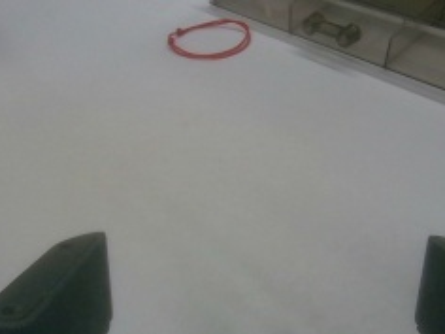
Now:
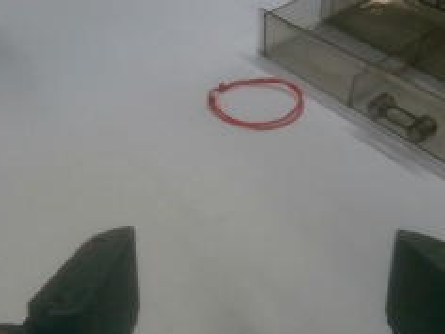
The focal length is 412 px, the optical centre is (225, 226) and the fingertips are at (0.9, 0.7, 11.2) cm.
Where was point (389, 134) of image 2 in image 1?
[325, 50]
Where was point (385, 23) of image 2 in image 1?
out of view
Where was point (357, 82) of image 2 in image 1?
[293, 8]
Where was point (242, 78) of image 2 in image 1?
[196, 23]
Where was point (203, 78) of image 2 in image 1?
[163, 27]
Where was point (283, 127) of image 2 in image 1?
[236, 54]
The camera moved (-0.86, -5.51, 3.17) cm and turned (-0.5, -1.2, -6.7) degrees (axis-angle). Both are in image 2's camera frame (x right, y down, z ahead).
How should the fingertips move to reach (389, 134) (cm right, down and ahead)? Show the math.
Same point in image 1: (325, 50)
Lens distortion: small
With the camera's turn undone = (325, 50) rotated by (0.5, 1.2, 6.7) degrees = (355, 58)
Disparity in y = 58 - 134 = -76 px
Pixels from centre = 58 - 226 = -168 px
Depth = (focal length · move down - pixels from centre · move ahead) / disparity = (412 · (-5.51) - (-168) · 3.17) / (-76) = (-2270.12 - (-532.56)) / (-76) = -1737.56 / (-76) = 22.9 cm
Right of the camera = (x - centre x) · depth / focal length = (389 - 225) · 22.9 / 412 = 9.1 cm
Down from the camera = (y - centre y) · depth / focal length = (134 - 226) · 22.9 / 412 = -5.1 cm
From the fingertips = (right, down, depth) - fingertips = (9.1, -5.1, 22.9) - (0.9, 0.7, 11.2) = (8.2, -5.8, 11.7) cm
Between the fingers? no
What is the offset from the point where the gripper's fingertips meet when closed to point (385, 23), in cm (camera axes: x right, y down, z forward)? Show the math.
Same point in image 1: out of view, so can't triangulate
Depth ≈ 27.3 cm
Right of the camera ≈ 10.7 cm
Down from the camera ≈ -13.6 cm
From the fingertips = (right, down, depth) - fingertips = (10.7, -13.6, 27.3) - (0.9, 0.7, 11.2) = (9.8, -14.3, 16.1) cm
Between the fingers? no
